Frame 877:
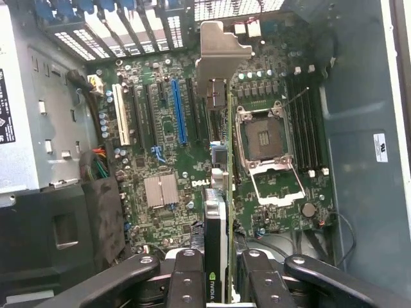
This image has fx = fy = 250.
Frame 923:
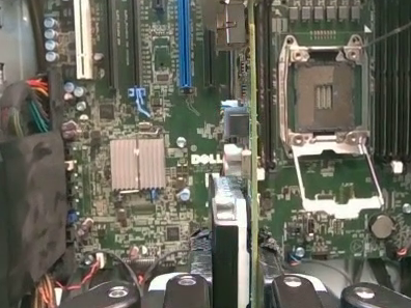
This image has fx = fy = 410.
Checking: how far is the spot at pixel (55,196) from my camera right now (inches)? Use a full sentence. The z-distance from the camera to the spot at pixel (55,196) is 12.0 inches.
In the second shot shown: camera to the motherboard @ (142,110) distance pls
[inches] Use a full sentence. In camera coordinates, the motherboard @ (142,110) has a depth of 13.0 inches.
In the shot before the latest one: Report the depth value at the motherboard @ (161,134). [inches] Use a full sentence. The z-distance from the camera to the motherboard @ (161,134) is 14.5 inches.
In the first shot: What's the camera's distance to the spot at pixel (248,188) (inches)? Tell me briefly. The spot at pixel (248,188) sits 14.6 inches from the camera.
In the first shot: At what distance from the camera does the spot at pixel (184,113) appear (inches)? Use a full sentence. Seen from the camera, the spot at pixel (184,113) lies at a depth of 14.4 inches.
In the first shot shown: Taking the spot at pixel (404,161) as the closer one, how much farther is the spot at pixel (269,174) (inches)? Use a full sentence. The spot at pixel (269,174) sits deeper in the scene than the spot at pixel (404,161), by 5.8 inches.
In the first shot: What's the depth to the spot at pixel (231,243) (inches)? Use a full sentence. The estimated depth of the spot at pixel (231,243) from the camera is 5.1 inches.
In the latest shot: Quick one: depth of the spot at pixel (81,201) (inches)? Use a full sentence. In camera coordinates, the spot at pixel (81,201) has a depth of 13.9 inches.
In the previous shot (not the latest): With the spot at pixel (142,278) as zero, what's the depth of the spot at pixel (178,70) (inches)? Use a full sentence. The difference in camera distance, the spot at pixel (178,70) minus the spot at pixel (142,278), is 10.8 inches.
